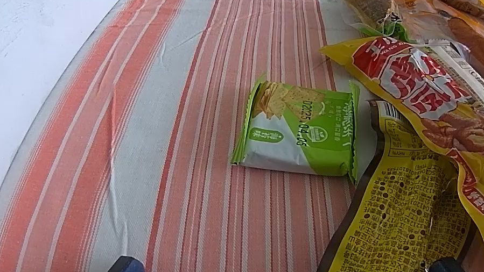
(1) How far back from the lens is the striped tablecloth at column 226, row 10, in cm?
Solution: 23.1 cm from the camera.
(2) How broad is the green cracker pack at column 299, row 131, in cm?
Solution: roughly 5.1 cm
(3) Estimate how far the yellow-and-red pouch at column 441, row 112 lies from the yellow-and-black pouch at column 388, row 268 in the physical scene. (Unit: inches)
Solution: Close to 3.1 in.
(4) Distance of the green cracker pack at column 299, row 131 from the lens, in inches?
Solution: Approximately 5.8 in.
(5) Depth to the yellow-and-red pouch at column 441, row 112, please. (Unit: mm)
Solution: I'd say 143 mm.
